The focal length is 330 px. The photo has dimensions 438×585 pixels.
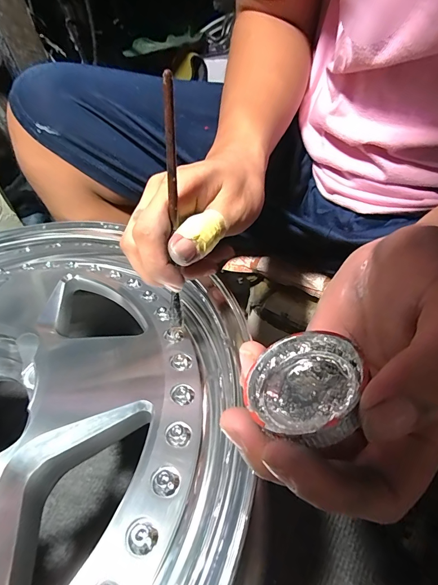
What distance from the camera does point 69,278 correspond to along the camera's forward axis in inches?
13.44

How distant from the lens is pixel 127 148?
1.140 feet

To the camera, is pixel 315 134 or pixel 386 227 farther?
pixel 315 134

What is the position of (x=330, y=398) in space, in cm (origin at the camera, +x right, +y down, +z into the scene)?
(4.0, 3.8, 11.9)

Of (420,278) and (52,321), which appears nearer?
(420,278)

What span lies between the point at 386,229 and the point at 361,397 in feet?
0.935

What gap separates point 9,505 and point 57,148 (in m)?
0.307

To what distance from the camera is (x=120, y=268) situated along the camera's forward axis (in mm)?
347

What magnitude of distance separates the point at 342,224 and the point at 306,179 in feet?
0.248

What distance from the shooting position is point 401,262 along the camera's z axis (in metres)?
0.135

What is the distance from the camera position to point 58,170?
0.351m

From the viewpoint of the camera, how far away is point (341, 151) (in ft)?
1.177

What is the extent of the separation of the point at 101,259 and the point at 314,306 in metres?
0.288

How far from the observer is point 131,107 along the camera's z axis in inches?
13.49

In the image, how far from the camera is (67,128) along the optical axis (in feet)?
1.067

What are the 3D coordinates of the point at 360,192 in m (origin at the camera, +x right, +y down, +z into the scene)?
(0.150, -0.105, 0.362)

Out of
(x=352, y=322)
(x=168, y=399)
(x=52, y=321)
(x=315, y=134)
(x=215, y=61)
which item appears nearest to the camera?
(x=352, y=322)

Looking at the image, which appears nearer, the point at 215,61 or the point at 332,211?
the point at 332,211

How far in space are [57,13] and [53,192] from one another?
0.333 metres

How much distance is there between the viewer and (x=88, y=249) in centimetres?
38.5

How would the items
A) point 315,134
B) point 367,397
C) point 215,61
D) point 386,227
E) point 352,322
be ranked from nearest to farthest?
point 367,397
point 352,322
point 386,227
point 315,134
point 215,61

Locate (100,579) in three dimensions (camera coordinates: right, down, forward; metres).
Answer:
(-0.058, 0.140, 0.157)

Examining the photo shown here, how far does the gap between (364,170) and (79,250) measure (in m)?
0.316
